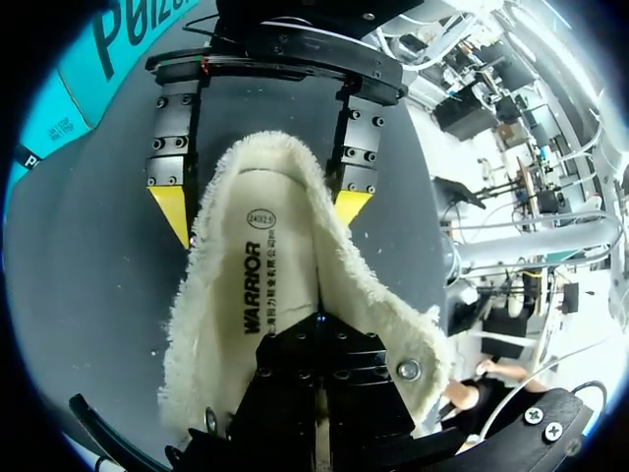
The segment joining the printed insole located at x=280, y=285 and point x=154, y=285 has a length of 3 in.
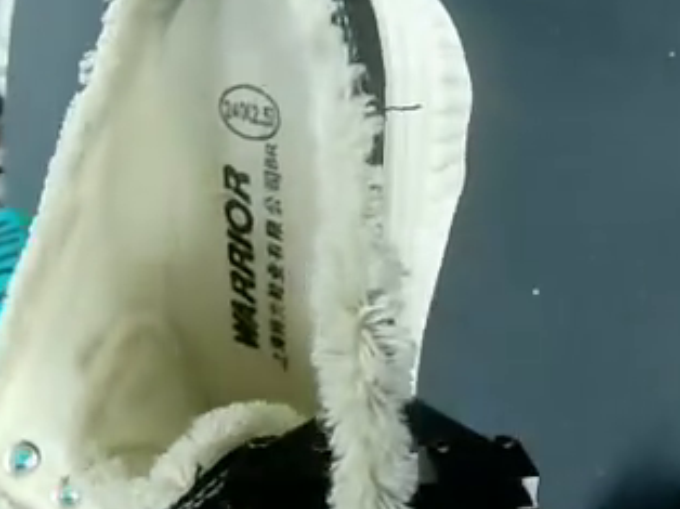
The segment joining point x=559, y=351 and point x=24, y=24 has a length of 24 in.
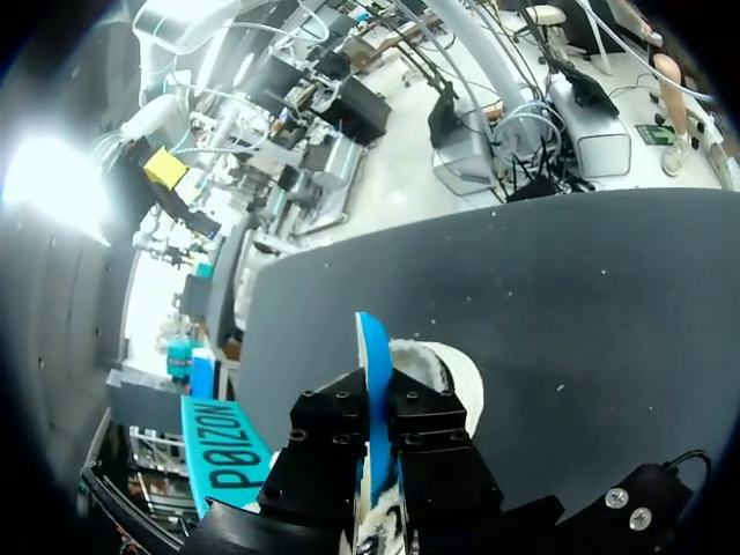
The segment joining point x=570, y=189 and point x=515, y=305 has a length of 33 in.
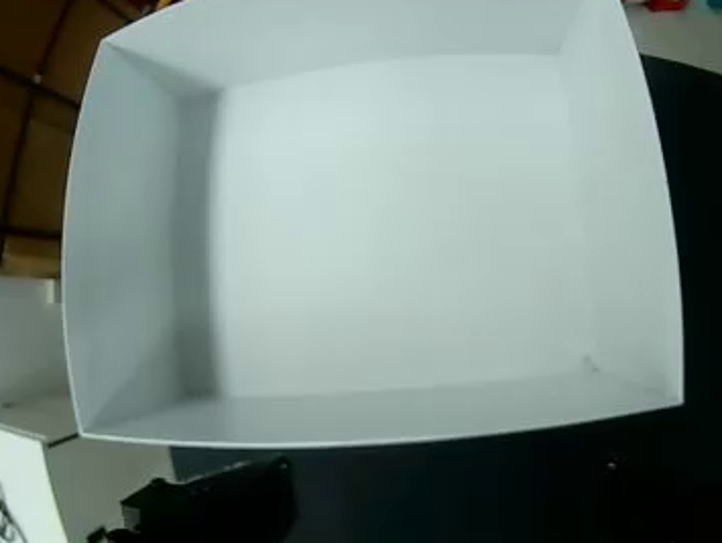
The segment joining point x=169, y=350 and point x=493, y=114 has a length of 14 in.
